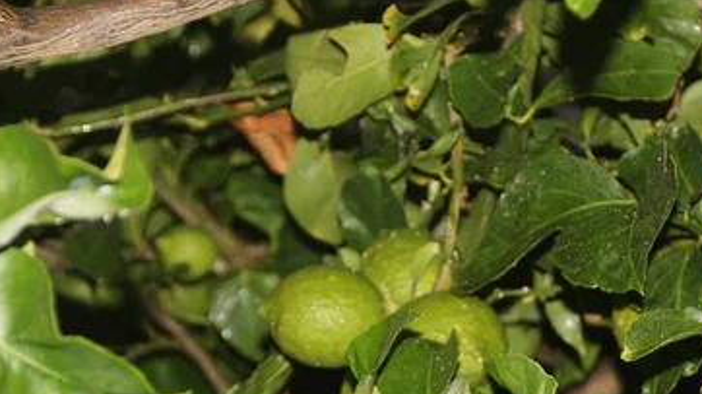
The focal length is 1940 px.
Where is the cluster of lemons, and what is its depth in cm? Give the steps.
Location: (375, 295)
Opposite edges: (262, 305), (495, 313)
Span in pixels = √((495 - 262)² + (313 - 305)²) = 233 px
Physical span ≈ 10.7 cm
Depth = focal length · physical span / span in pixels = 1940 · 10.7 / 233 = 89.1 cm
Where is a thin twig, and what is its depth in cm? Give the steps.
Location: (185, 342)
Opposite edges: (142, 295), (227, 391)
Span in pixels = √((227 - 142)² + (391 - 295)²) = 128 px
Physical span ≈ 7.5 cm
Depth = focal length · physical span / span in pixels = 1940 · 7.5 / 128 = 113.7 cm
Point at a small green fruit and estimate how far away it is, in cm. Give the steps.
Location: (320, 313)
Opposite edges: (270, 332), (379, 292)
Span in pixels = √((379 - 270)² + (332 - 292)²) = 116 px
Physical span ≈ 5.3 cm
Depth = focal length · physical span / span in pixels = 1940 · 5.3 / 116 = 88.6 cm
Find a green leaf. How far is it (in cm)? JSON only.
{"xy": [35, 363], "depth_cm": 66.6}
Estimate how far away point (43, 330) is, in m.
0.667
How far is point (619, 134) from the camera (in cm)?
93.9
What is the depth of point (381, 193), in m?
0.959
